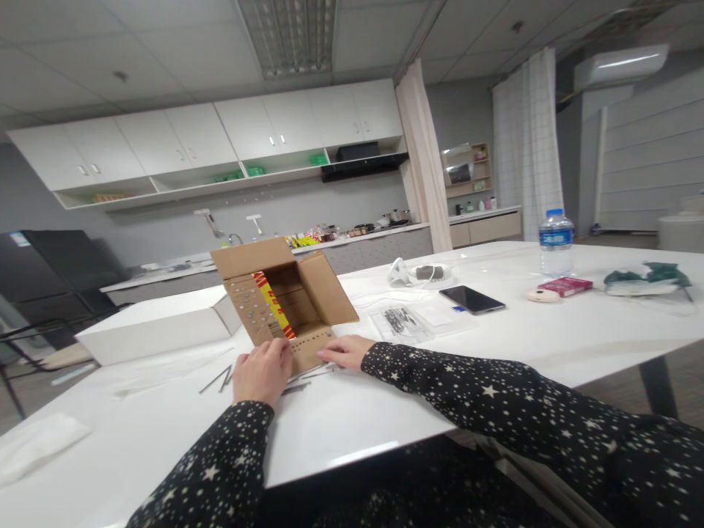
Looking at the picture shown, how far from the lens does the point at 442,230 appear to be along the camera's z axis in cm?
227.9

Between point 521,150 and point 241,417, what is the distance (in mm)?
3550

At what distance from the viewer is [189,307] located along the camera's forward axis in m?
0.661

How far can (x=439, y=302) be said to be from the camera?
586 millimetres

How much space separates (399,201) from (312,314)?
8.401 ft

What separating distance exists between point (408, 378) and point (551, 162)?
10.421 feet

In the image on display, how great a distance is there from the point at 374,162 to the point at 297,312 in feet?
7.819

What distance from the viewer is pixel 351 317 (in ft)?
1.502

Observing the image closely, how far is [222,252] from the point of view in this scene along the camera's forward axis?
466 mm

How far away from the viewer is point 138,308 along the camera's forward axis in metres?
0.720

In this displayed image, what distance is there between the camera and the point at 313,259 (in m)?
0.466

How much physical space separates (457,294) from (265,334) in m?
0.484

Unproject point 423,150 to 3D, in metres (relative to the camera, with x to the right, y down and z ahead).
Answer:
(0.646, -1.340, 2.076)

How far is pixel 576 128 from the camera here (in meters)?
2.544

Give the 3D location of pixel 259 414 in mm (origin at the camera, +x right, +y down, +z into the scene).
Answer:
(-121, 263, 298)

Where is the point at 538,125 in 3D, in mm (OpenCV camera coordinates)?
(1777, -1748, 2204)

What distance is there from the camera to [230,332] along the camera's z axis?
0.662 meters
